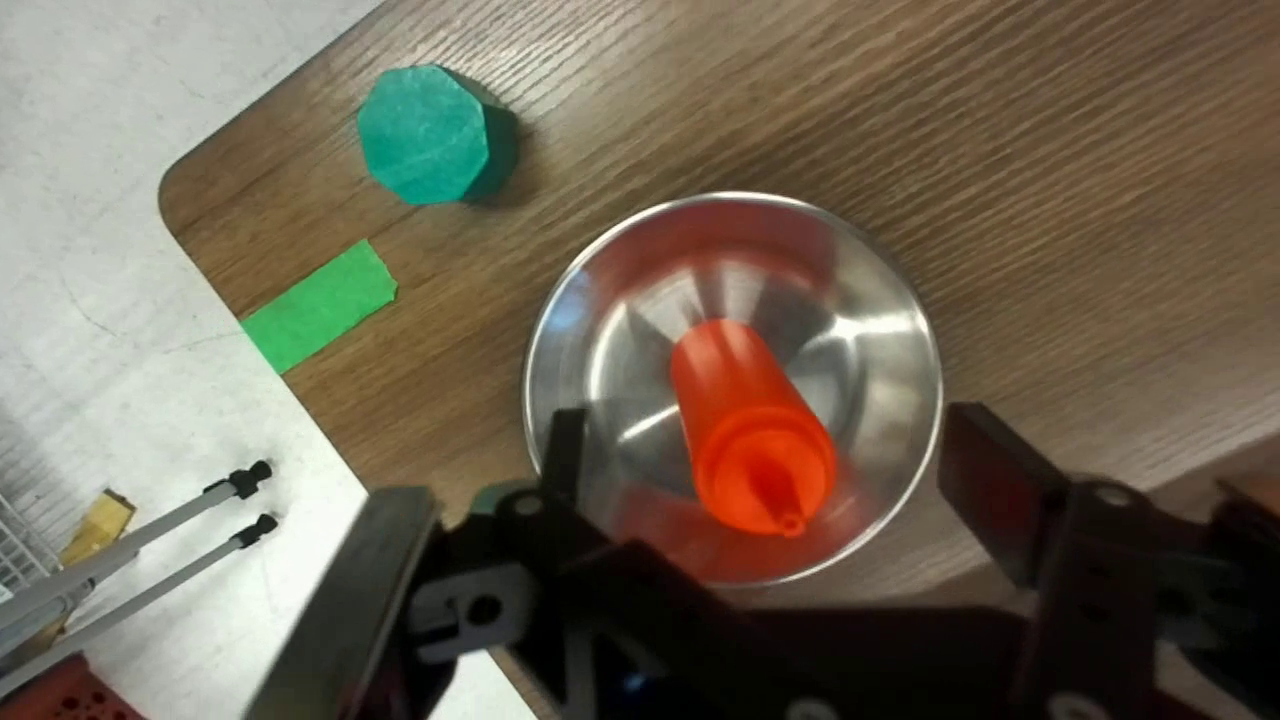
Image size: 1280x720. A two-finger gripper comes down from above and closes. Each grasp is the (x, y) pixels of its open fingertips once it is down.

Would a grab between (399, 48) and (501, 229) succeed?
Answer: Yes

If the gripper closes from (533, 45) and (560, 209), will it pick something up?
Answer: No

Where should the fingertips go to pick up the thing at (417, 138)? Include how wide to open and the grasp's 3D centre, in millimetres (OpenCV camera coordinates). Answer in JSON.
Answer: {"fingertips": [[451, 230], [457, 41]], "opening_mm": 61, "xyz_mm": [-62, -74, 245]}

